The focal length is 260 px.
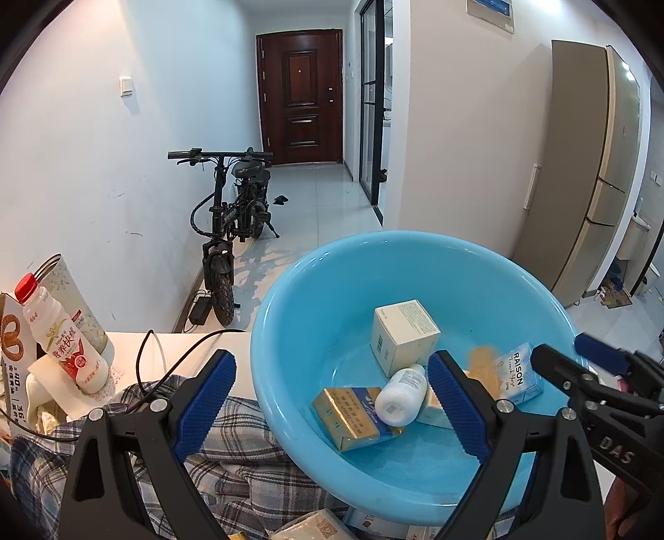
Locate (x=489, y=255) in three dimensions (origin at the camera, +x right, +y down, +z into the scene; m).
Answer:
(0.191, -0.030, 0.265)

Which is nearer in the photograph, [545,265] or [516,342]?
[516,342]

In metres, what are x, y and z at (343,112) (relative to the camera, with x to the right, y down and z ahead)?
(0.175, -2.409, 3.096)

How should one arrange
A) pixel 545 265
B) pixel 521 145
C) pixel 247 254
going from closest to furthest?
pixel 521 145 < pixel 545 265 < pixel 247 254

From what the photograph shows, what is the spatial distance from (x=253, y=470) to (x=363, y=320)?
0.685 feet

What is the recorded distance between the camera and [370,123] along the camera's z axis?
2.096 metres

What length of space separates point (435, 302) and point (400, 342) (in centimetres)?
10.3

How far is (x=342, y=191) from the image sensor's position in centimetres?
270.5

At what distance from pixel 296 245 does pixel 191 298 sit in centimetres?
84.2

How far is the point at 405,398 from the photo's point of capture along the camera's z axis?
190 millimetres

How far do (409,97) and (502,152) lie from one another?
63.7 centimetres

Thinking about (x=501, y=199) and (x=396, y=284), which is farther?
(x=501, y=199)

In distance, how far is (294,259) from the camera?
1712 millimetres

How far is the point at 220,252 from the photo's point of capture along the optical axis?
108.1cm

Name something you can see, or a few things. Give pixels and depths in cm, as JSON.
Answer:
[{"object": "gold-and-blue flat pack", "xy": [357, 416], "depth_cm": 17.9}, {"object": "white plastic bottle", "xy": [401, 397], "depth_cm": 19.1}]

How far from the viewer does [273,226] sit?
209.3 centimetres

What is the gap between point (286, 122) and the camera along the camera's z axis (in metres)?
3.154

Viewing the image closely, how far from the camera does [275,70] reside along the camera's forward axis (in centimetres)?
259.8
